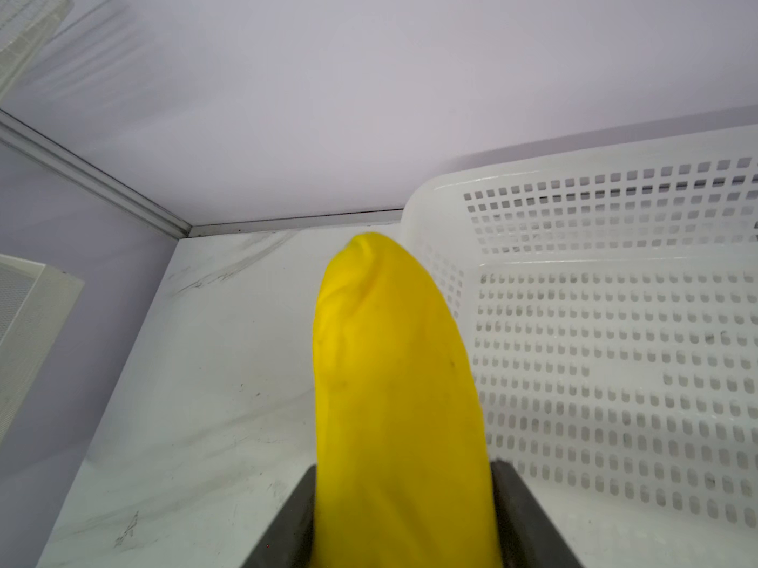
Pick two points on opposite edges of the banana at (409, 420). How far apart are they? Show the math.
Real span ≈ 3.5 cm
Opposite edges: (316, 420), (482, 420)
Apparent span = 482 - 316 = 166 px
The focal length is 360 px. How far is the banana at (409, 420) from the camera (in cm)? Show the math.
Distance = focal length · real span / apparent span = 360 · 3.5 / 166 = 7.6 cm
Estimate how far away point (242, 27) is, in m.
0.31
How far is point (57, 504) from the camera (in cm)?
57.6
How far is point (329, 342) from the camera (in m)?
0.08
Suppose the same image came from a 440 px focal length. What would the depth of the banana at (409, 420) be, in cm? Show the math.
Distance = focal length · real span / apparent span = 440 · 3.5 / 166 = 9.3 cm
